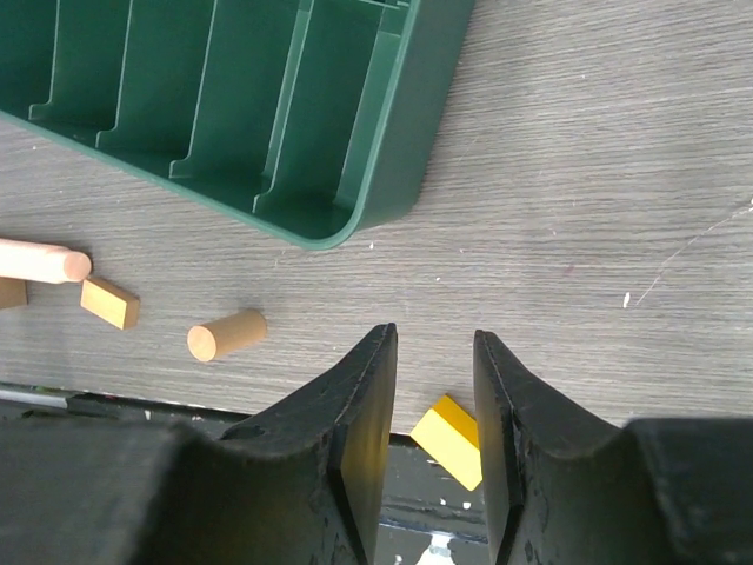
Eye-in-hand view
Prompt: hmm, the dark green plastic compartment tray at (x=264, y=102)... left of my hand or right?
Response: In the photo, the dark green plastic compartment tray at (x=264, y=102) is found to the left of the gripper.

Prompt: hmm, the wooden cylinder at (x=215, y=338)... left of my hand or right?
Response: In the photo, the wooden cylinder at (x=215, y=338) is found to the left of the gripper.

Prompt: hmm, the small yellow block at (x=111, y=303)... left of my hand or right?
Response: In the photo, the small yellow block at (x=111, y=303) is found to the left of the gripper.

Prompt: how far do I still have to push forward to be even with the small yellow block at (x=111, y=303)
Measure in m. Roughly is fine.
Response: Along the tool axis, the small yellow block at (x=111, y=303) sits beyond the tool tip by 0.16 meters.

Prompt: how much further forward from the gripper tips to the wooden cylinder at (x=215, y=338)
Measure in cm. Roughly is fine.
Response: Depth-wise, along the approach, the wooden cylinder at (x=215, y=338) lies in front of the fingers by 10 centimeters.

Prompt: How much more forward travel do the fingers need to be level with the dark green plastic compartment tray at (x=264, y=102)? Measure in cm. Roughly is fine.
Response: Along the gripper's pointing direction, the dark green plastic compartment tray at (x=264, y=102) lies ahead of the fingertips by 21 centimeters.

